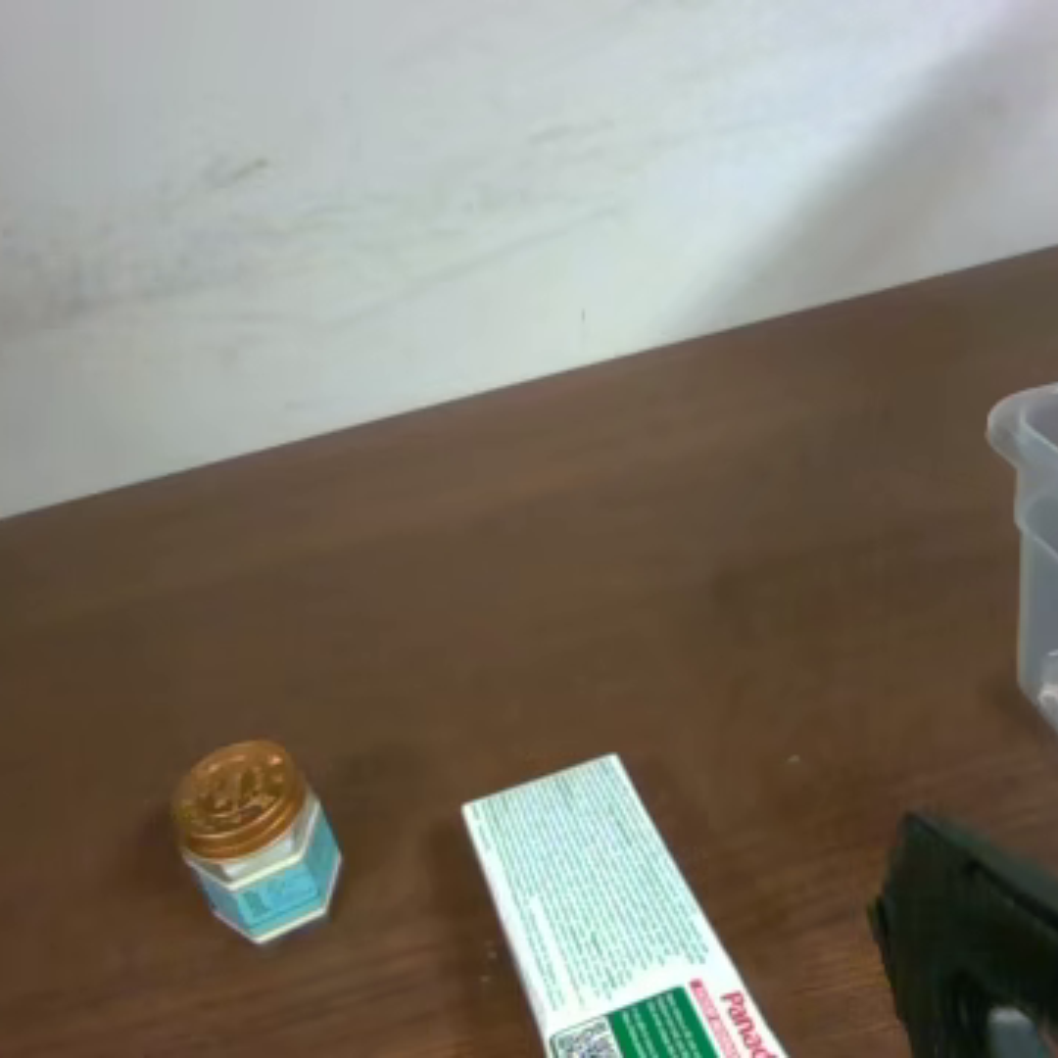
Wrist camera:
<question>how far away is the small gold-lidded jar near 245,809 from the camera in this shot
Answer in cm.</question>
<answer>27.9 cm.</answer>
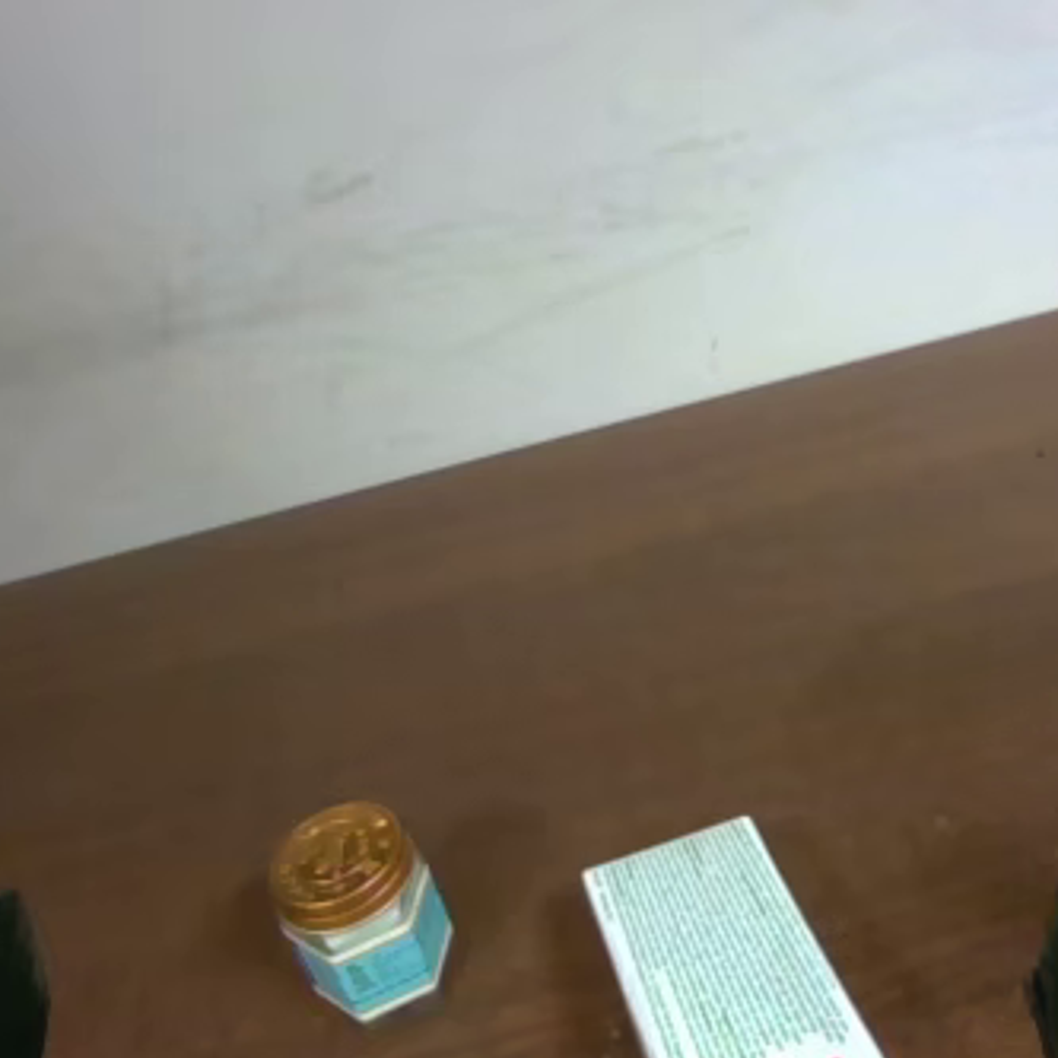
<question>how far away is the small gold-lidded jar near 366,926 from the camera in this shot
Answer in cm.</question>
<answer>27.7 cm.</answer>
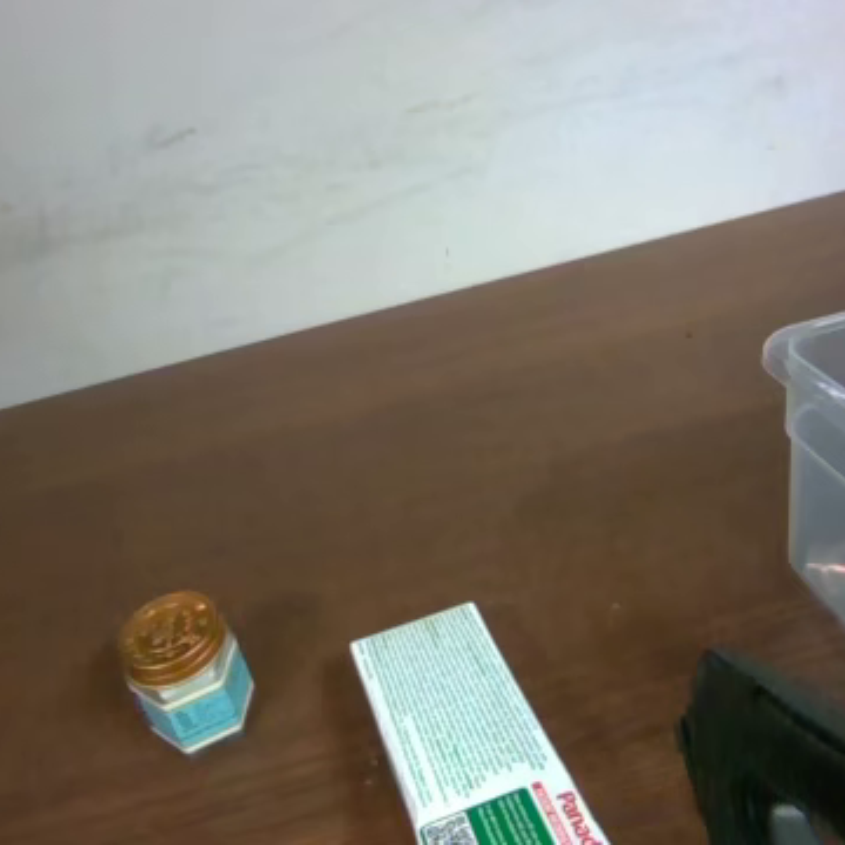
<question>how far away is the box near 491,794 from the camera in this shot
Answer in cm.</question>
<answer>22.2 cm.</answer>
